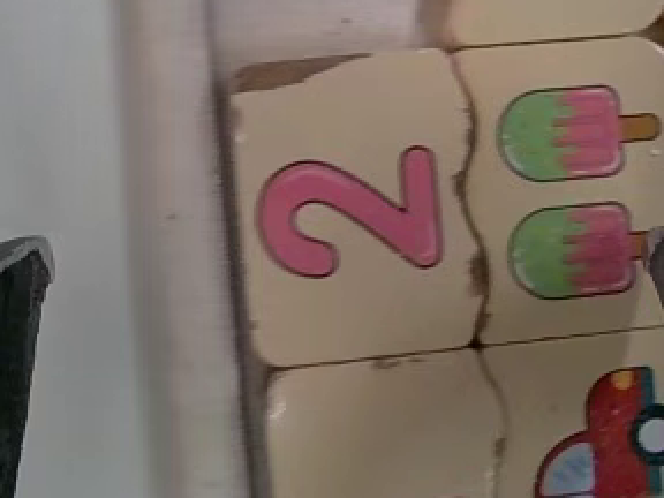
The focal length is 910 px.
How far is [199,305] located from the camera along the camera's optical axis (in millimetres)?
108

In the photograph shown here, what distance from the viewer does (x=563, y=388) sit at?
11.3cm

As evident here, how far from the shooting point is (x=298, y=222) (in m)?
0.108

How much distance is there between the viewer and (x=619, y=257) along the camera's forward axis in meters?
0.113

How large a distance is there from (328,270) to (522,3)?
4.0 centimetres

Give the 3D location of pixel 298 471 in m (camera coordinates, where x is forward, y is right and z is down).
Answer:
(0.110, -0.004, 0.026)

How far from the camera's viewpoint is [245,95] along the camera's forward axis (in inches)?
4.14

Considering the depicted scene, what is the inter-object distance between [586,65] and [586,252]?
0.023 metres

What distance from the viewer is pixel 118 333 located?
0.353ft

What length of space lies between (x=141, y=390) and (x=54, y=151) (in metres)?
0.030

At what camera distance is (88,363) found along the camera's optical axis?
0.107 metres

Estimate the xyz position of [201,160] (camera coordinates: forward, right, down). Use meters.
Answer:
(0.107, -0.016, -0.011)

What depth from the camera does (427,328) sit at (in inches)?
4.35

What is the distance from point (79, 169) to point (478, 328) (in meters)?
0.051

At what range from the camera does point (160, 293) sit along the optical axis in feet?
0.353

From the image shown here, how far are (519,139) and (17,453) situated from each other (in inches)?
2.62

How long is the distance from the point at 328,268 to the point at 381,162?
0.014m

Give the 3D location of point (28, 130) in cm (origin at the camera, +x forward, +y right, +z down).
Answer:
(10.5, -3.6, -1.4)
